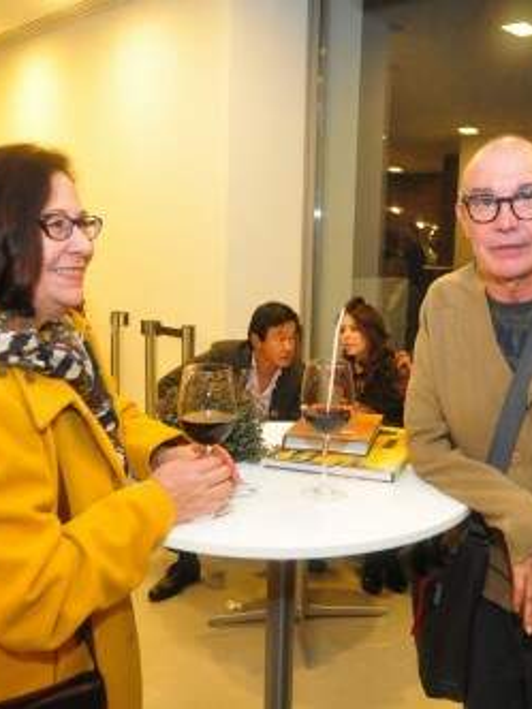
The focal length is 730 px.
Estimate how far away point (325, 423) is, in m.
1.503
